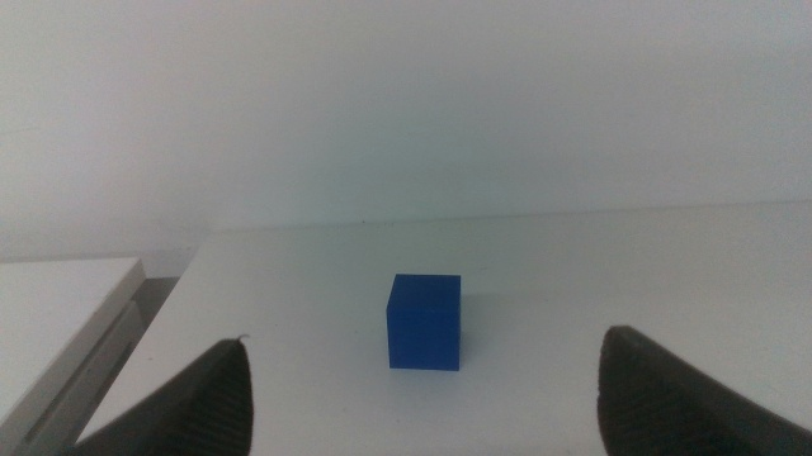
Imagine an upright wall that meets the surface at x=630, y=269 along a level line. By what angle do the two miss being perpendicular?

0°

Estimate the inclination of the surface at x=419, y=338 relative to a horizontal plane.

87°

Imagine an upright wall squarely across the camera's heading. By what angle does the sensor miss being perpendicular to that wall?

64°

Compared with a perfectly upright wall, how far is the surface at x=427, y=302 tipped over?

88°

